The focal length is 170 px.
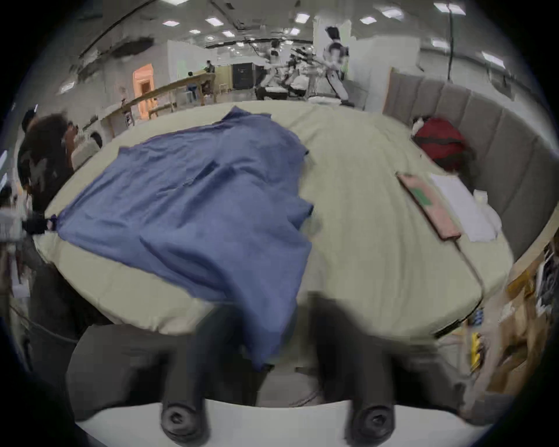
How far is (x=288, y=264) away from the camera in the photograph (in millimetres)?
149

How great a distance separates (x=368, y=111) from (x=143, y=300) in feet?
11.540

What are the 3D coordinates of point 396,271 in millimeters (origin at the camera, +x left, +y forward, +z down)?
(-127, 146, 52)

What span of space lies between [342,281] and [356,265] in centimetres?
2.4

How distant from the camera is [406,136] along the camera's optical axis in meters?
0.489

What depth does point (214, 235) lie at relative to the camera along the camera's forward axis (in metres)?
0.163

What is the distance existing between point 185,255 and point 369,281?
0.610ft

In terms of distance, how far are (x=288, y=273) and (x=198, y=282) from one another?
88 mm

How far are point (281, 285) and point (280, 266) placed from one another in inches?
0.76

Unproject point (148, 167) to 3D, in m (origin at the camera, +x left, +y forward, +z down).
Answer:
(0.292, 0.279, -0.127)

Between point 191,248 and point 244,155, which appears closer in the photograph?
point 191,248

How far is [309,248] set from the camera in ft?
0.533

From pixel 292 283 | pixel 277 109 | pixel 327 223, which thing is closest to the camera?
pixel 292 283

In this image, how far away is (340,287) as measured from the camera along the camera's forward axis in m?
0.142

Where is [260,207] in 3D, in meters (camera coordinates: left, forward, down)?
(0.021, 0.186, -0.018)

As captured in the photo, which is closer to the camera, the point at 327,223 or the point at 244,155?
the point at 327,223

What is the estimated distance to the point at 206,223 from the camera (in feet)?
0.581

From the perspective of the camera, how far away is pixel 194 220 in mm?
181

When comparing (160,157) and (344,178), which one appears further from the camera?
(160,157)

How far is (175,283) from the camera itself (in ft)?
0.462

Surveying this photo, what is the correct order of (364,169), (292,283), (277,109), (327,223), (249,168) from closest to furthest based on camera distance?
(292,283)
(327,223)
(249,168)
(364,169)
(277,109)

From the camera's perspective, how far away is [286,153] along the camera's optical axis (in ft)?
0.885

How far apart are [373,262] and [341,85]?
104.01 inches
